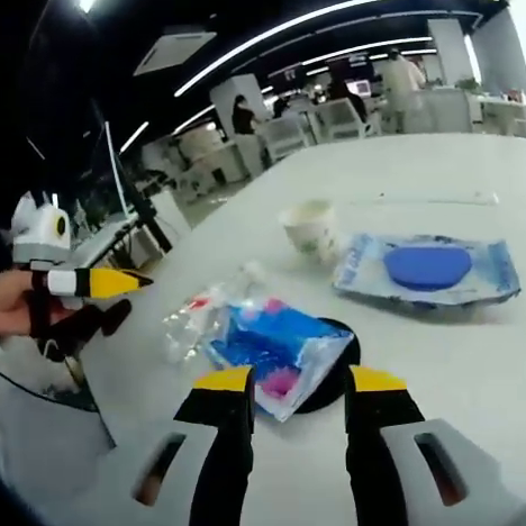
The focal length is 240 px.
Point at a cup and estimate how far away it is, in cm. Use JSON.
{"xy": [309, 223], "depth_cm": 27.7}
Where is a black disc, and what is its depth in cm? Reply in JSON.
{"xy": [329, 391], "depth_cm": 18.6}
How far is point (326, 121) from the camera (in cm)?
240.9
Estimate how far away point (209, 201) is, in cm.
386.6
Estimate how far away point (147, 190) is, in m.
4.435
